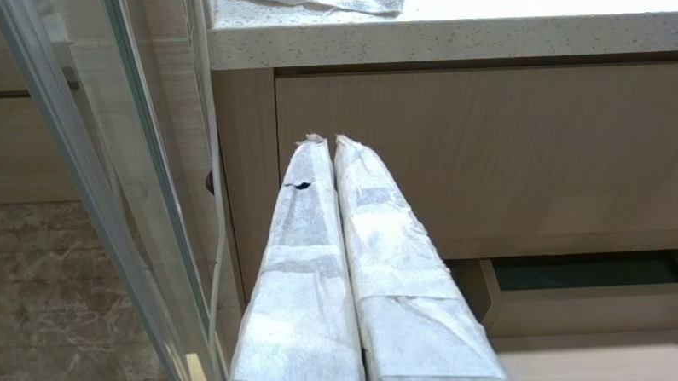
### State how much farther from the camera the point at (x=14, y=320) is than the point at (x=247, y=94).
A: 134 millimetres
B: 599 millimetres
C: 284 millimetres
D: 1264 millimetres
B: 599 millimetres

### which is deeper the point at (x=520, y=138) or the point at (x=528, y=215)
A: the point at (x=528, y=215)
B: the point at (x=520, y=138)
A: the point at (x=528, y=215)

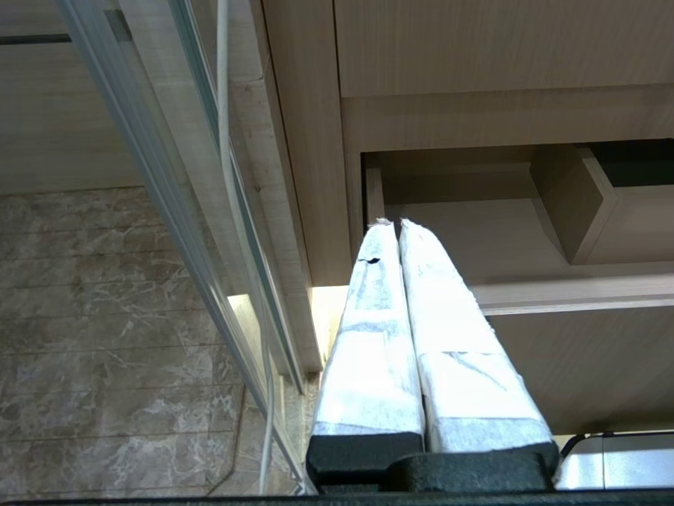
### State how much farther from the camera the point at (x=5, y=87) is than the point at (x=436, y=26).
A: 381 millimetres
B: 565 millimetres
B: 565 millimetres

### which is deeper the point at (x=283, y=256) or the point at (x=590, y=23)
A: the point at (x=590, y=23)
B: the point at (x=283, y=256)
B: the point at (x=283, y=256)

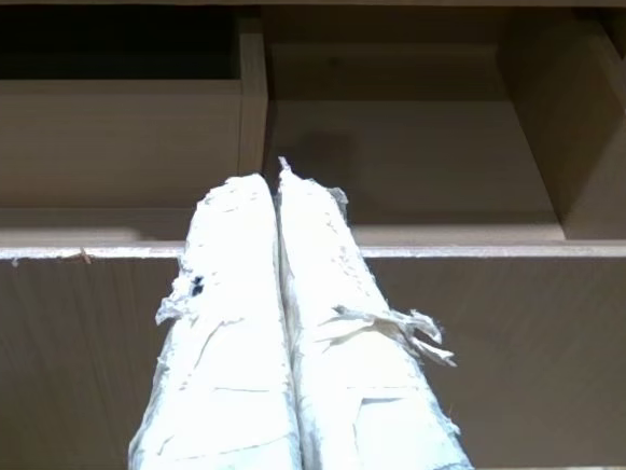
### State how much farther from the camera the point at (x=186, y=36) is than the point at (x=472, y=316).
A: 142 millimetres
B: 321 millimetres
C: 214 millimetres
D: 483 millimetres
B: 321 millimetres

